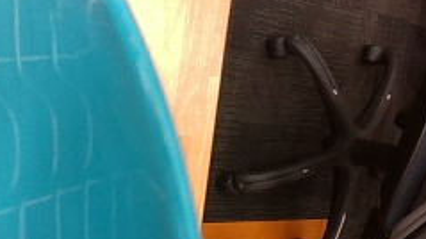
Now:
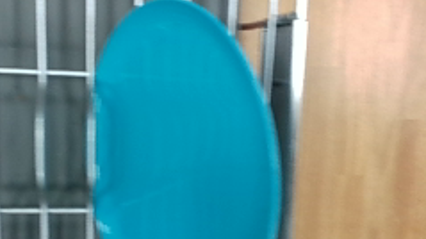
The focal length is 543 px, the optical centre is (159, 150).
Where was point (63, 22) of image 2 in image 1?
out of view
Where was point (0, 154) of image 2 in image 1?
out of view
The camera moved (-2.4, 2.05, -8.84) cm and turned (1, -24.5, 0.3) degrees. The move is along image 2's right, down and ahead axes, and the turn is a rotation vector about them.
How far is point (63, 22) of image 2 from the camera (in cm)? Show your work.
In image 1: out of view, so can't triangulate
Depth by eye ≈ 36.5 cm
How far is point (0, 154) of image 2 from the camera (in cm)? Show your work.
In image 1: out of view, so can't triangulate
Depth by eye ≈ 37.1 cm
